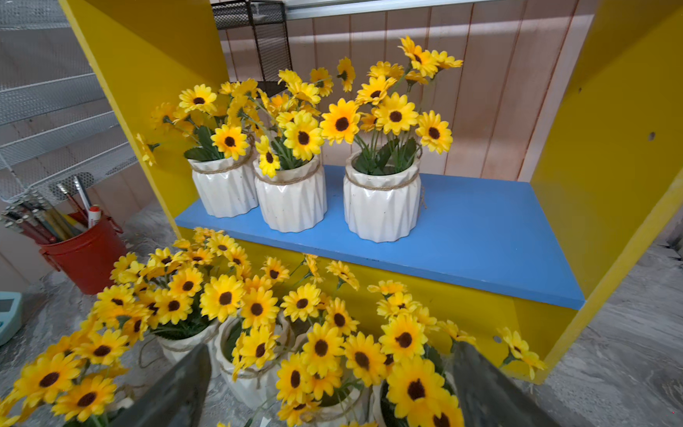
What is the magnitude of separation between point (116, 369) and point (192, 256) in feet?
0.395

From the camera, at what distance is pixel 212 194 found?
1.161 feet

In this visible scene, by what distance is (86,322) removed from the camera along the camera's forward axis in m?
0.248

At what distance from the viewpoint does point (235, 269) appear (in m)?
0.325

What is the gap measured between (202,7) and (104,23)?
0.145 m

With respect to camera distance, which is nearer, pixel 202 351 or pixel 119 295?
pixel 202 351

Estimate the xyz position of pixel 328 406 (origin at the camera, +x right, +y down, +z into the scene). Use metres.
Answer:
(-0.013, 0.170, 0.248)

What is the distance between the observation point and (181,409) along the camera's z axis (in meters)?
0.076

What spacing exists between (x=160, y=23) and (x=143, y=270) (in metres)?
0.277

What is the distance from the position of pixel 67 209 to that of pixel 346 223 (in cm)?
53.8

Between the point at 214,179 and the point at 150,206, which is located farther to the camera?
the point at 150,206

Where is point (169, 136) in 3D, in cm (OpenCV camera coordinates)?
(-23.4, -9.8, 34.5)

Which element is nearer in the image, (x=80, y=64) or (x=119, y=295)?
(x=119, y=295)

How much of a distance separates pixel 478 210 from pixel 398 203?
0.138 meters

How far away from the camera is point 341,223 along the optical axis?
1.173 feet

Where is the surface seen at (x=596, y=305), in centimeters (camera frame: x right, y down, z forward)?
(22.8, 7.7, 24.2)

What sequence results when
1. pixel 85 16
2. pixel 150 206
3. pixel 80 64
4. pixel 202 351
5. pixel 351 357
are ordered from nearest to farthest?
1. pixel 202 351
2. pixel 351 357
3. pixel 85 16
4. pixel 80 64
5. pixel 150 206

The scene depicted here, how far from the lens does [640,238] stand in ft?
0.662

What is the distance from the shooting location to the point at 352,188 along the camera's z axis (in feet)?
0.968

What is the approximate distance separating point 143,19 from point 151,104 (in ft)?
0.282

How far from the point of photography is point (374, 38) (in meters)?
0.504

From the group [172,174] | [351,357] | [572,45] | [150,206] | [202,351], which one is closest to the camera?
[202,351]

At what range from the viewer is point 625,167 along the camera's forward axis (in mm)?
222
